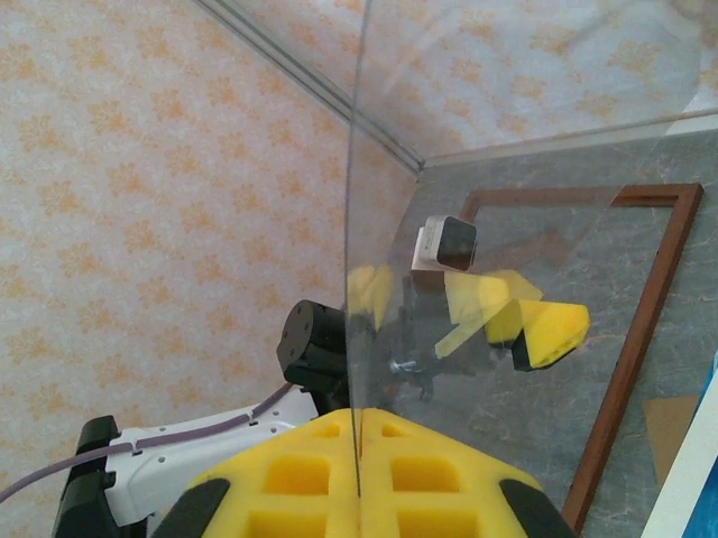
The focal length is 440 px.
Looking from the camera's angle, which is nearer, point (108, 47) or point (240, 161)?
point (108, 47)

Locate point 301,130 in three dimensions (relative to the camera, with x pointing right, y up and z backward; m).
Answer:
(-0.120, 0.258, -0.840)

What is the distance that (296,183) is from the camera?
0.846 m

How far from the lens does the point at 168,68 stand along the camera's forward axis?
0.708m

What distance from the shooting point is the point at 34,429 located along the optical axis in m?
0.660

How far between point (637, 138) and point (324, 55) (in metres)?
0.506

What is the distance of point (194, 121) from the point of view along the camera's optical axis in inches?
29.04

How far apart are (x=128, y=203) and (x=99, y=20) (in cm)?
27.2

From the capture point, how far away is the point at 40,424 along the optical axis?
663 mm

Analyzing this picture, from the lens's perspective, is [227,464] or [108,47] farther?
[108,47]

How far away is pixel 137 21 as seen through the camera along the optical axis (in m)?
0.677

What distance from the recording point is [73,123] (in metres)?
0.646

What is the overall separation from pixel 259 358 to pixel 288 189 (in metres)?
0.327

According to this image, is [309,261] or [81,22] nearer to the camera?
[81,22]

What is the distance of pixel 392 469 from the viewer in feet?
0.220

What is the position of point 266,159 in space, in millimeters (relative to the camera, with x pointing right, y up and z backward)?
(-180, 195, -810)

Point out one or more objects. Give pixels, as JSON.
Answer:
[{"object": "clear rigid pane", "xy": [516, 136]}]

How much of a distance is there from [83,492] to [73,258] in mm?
437
